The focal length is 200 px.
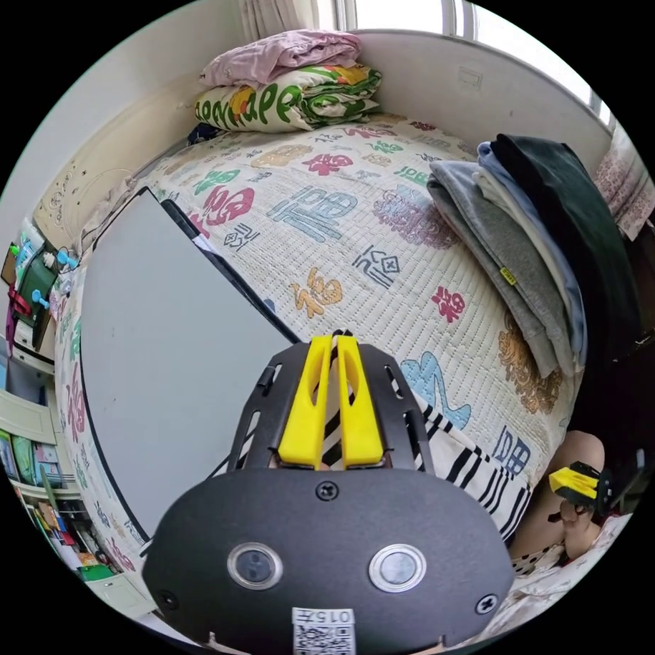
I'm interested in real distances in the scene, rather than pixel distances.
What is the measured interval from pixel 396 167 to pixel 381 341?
54.1cm

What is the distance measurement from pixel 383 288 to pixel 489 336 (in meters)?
0.190

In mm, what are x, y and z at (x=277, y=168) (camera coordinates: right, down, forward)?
(-157, -490, 498)

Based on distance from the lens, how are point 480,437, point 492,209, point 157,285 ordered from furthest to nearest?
point 157,285 > point 492,209 > point 480,437

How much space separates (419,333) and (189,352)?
0.345 metres

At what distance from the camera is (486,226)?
0.856ft

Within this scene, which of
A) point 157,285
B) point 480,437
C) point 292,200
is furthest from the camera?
point 292,200

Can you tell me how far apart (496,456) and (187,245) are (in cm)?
68.6

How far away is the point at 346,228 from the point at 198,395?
375mm

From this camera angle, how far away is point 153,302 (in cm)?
31.4

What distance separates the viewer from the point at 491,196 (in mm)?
246

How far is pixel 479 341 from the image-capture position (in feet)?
0.831

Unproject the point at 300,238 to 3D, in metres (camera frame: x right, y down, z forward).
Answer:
(-0.051, -0.165, 0.353)

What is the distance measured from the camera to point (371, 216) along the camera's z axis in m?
0.366

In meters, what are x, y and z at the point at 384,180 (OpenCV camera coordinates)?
(0.143, -0.383, 0.428)

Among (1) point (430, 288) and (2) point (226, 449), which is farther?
(1) point (430, 288)

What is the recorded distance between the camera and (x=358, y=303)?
293 mm

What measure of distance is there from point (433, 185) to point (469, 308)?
267 millimetres

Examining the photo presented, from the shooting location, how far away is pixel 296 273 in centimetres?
32.1

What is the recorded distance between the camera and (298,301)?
30.0cm

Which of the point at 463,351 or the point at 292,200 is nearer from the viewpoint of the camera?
the point at 463,351

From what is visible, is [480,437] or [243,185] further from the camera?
[243,185]

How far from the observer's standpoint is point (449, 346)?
0.842ft
